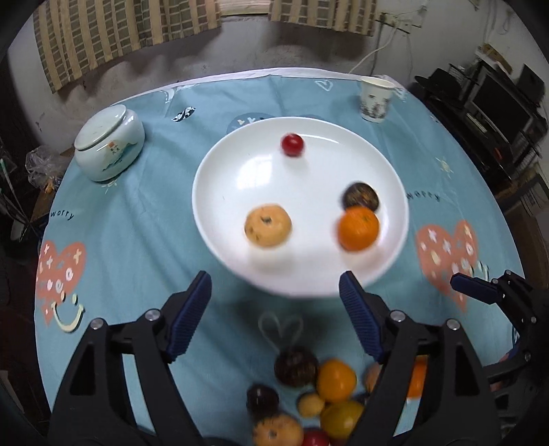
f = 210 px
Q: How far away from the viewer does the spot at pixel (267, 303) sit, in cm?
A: 19.1 centimeters
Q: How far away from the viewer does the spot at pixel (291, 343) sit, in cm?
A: 17.2 centimeters
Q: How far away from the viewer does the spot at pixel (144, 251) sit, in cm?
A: 20.9 centimeters
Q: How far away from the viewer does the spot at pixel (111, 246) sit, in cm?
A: 20.7 centimeters
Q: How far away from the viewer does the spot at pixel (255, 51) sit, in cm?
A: 72.8 centimeters
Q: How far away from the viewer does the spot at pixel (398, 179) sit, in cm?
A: 23.8 centimeters
